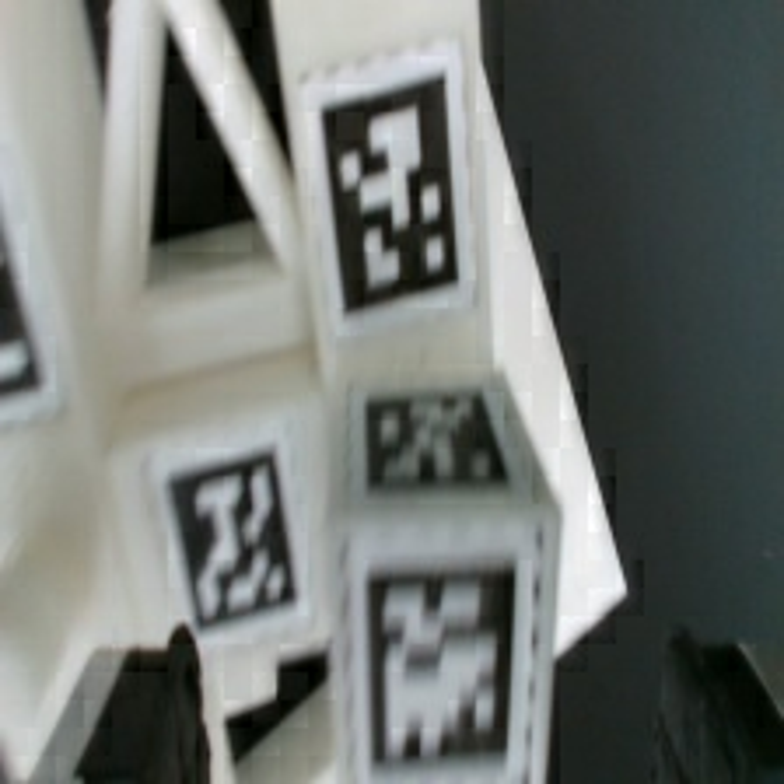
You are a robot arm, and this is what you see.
Prompt: How much distance lies between the white tagged block located at (446, 565) and the black-and-white marker tag located at (386, 134), point to point? Roughly is fine. Tell me briefly.
Response: The distance is about 4 centimetres.

Prompt: What's the depth of the white tagged block located at (446, 565) in this frame? Roughly is fine. Tell me briefly.
Response: Depth: 7 centimetres.

Prompt: Please tell me the depth of the black-and-white marker tag located at (386, 134) as seen from the camera. Roughly is fine. Tell me briefly.
Response: Close to 9 centimetres.

